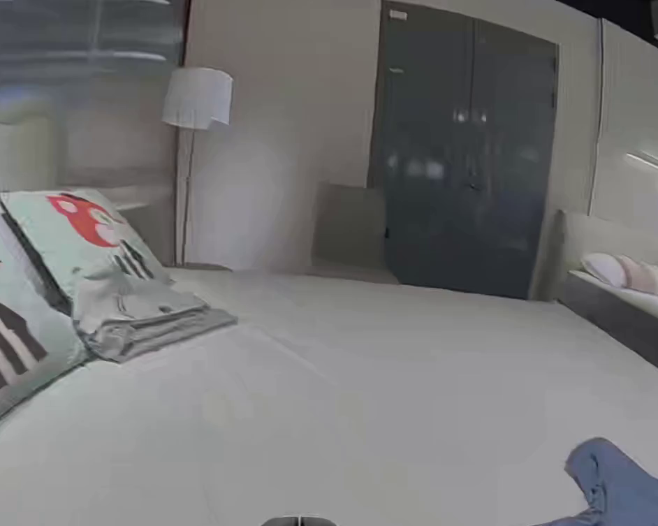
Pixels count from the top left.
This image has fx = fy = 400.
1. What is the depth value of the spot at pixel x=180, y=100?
197.0 centimetres
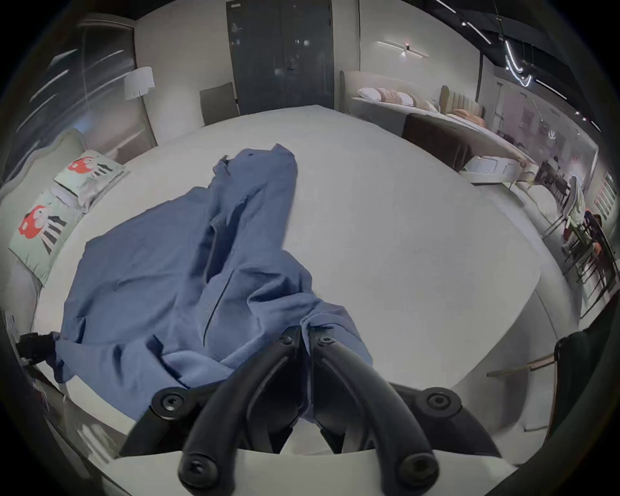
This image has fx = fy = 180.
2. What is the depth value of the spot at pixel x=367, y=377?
6.0 centimetres
